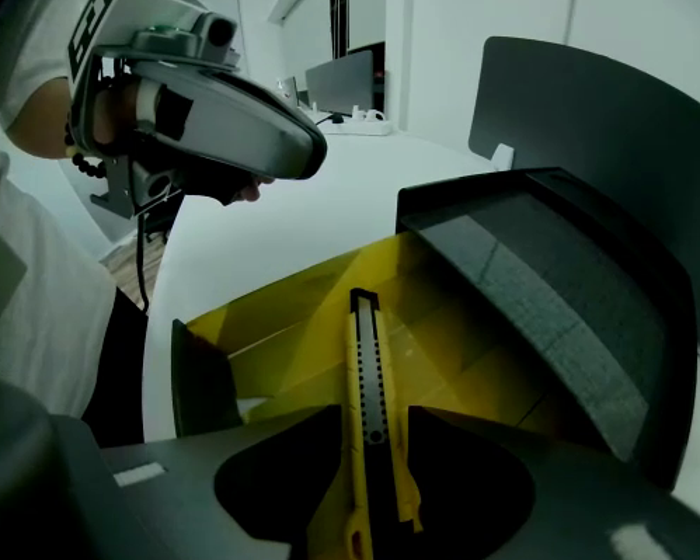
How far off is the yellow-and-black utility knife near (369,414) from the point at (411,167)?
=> Around 382mm.
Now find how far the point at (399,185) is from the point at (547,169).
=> Around 194mm.
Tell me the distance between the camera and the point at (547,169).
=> Around 169mm.
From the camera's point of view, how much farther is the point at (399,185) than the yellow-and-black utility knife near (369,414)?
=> Around 189mm.
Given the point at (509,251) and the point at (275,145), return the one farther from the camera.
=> The point at (509,251).
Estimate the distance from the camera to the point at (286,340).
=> Around 148mm.
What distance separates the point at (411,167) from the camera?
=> Around 350mm.
